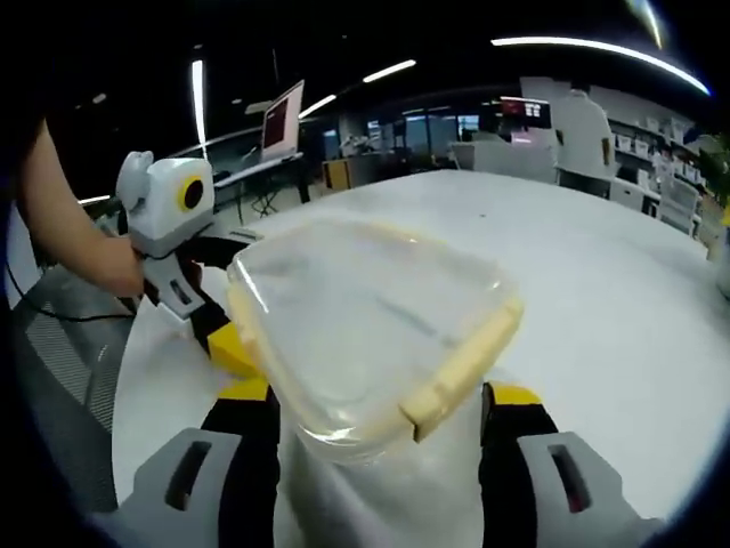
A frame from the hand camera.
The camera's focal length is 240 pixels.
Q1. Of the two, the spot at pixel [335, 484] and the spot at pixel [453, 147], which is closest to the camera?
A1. the spot at pixel [335, 484]

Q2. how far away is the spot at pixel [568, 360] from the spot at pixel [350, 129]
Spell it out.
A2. two hundred thirty-one inches

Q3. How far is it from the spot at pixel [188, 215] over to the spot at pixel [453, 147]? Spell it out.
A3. ninety-seven inches

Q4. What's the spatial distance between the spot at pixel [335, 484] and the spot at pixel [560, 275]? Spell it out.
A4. eleven inches

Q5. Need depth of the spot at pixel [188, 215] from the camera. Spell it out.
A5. six inches

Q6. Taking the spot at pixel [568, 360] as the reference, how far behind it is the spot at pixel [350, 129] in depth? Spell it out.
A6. one hundred eighty-five inches

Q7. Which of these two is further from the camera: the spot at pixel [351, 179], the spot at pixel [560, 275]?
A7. the spot at pixel [351, 179]

